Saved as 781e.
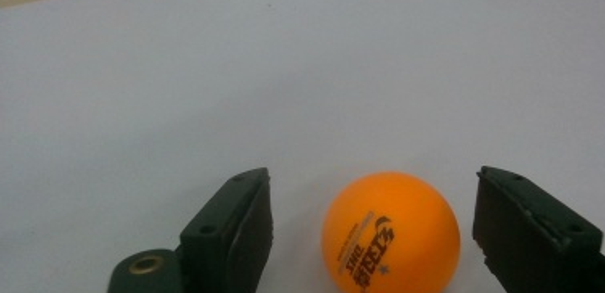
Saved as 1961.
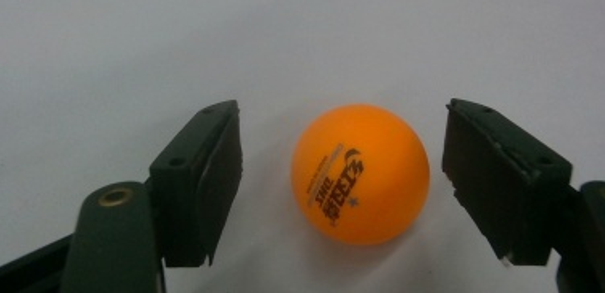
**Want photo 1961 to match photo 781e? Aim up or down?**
up

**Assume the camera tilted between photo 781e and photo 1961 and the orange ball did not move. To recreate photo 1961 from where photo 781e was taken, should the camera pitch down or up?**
down

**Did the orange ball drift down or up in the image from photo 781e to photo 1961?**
up

